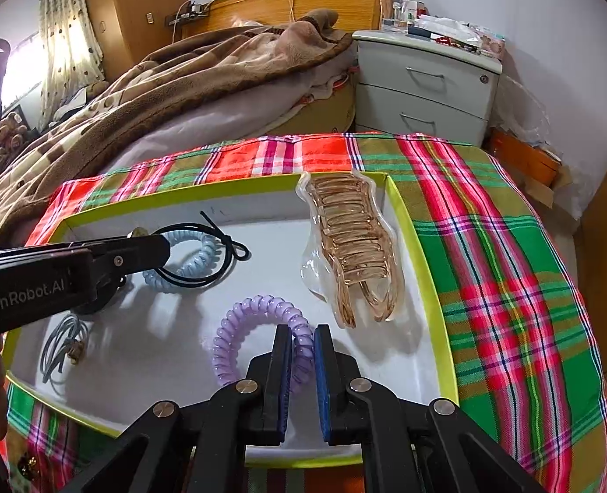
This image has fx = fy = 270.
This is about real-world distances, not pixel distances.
Distance, the spot at (280,471) to the spot at (375,120)?
=> 83.4 centimeters.
Please verify whether the lens is less than 100 centimeters from the spot at (375,120). (yes/no)
=> Yes.
Find the depth of the spot at (256,280).
=> 15.4 centimeters.
